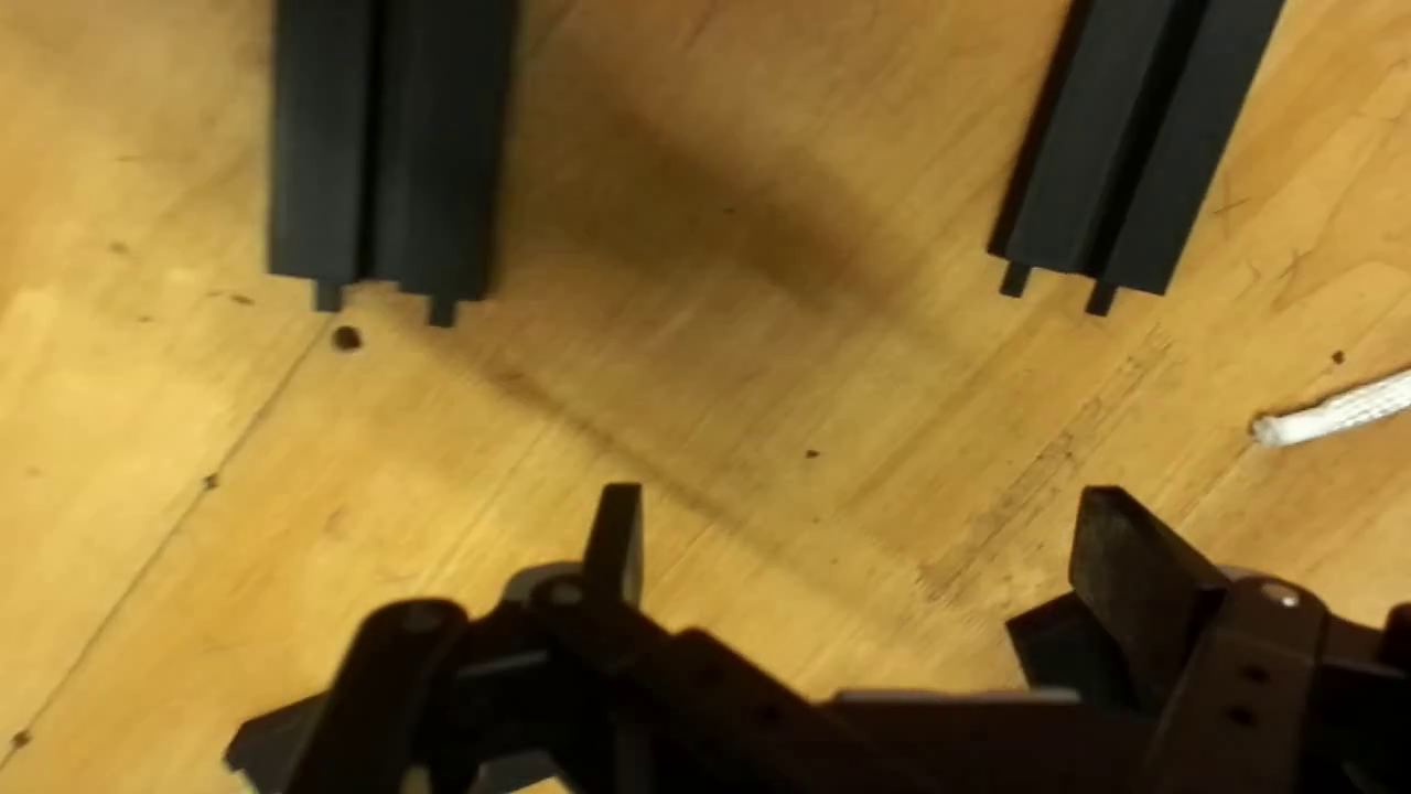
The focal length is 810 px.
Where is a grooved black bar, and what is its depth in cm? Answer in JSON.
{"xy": [315, 128], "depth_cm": 24.0}
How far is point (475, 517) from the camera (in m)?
0.29
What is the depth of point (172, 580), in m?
0.29
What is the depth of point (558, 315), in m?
0.27
